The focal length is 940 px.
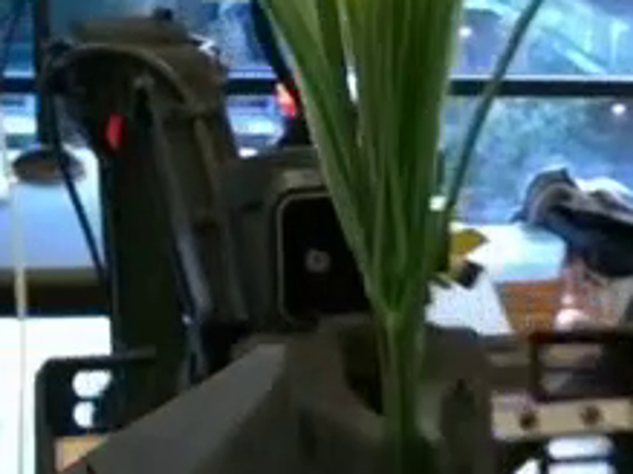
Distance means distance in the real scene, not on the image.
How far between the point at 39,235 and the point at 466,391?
0.899 m

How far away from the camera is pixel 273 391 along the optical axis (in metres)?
0.091

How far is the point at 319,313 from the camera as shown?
295 millimetres

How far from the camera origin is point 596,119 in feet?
11.081

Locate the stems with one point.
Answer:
(388, 131)

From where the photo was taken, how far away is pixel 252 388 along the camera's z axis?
91 millimetres

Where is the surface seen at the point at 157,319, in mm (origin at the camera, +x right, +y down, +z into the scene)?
(-94, 50, 582)

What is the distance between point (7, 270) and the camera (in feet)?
3.271

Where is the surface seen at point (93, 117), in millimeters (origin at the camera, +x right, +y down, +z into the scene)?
(-121, -67, 534)

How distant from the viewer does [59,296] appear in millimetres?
1000

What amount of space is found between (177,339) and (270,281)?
29.5 centimetres

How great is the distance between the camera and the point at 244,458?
0.082 metres

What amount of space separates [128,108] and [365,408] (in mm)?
308

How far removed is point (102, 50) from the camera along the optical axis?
51.8 cm
